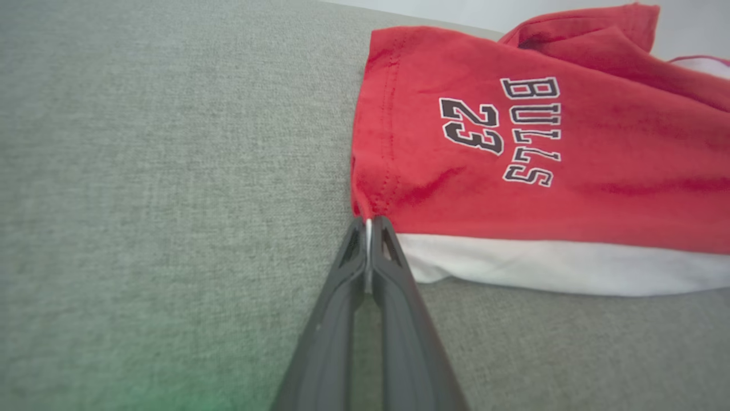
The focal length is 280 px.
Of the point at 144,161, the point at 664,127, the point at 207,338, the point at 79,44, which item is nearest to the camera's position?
the point at 207,338

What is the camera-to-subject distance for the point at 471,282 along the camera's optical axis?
0.109 m

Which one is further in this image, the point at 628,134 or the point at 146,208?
the point at 628,134

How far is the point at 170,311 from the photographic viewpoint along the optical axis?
0.079 meters

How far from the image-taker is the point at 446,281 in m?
0.108

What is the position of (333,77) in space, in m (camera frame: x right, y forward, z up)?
(-0.017, 0.154, 0.080)

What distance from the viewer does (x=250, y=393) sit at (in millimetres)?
75

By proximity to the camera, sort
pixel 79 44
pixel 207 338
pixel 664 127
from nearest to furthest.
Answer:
pixel 207 338, pixel 79 44, pixel 664 127

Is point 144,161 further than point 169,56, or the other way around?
point 169,56

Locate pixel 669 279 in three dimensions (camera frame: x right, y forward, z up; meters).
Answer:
(0.153, 0.130, -0.031)

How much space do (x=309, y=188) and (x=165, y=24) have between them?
146 mm

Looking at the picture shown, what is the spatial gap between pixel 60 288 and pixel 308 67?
144 millimetres

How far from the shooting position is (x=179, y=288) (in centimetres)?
8.2

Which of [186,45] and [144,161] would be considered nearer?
[144,161]

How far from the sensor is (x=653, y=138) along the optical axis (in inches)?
5.93

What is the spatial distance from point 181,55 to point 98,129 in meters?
0.062

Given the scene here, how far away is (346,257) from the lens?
0.283ft

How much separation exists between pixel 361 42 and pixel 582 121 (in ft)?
0.481

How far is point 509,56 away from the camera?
157 millimetres

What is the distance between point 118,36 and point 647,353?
0.975 feet

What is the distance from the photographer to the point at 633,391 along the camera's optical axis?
10.2cm

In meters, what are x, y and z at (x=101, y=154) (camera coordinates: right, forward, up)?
(-0.097, 0.097, 0.024)

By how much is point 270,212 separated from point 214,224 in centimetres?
1.9
